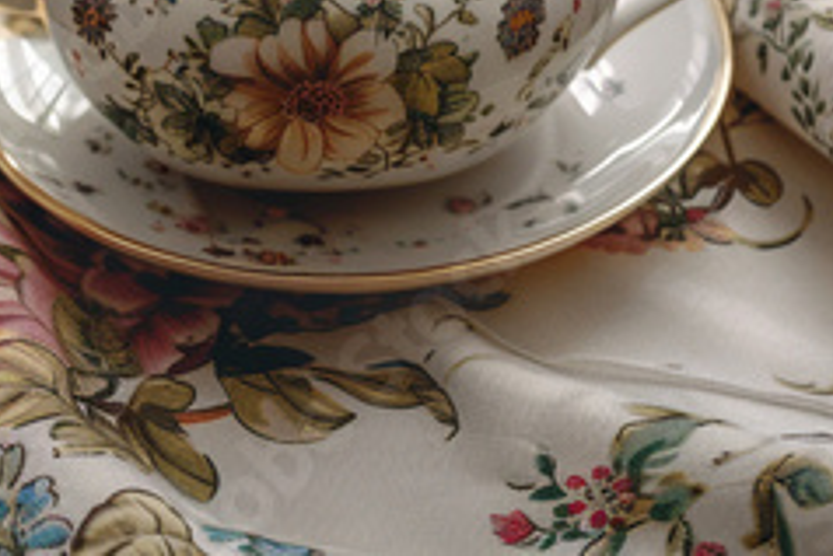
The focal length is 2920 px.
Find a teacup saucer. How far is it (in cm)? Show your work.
Location: (386, 225)
Endpoints: (8, 176), (701, 141)
Apparent size = sqrt((701 - 8)**2 + (176 - 141)**2) = 694 px
Physical size ~ 14.2 cm
Depth = focal length * physical size / apparent size = 2920 * 14.2 / 694 = 59.7 cm
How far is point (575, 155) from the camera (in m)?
0.605
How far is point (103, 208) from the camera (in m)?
0.590
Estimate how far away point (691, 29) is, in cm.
63.3
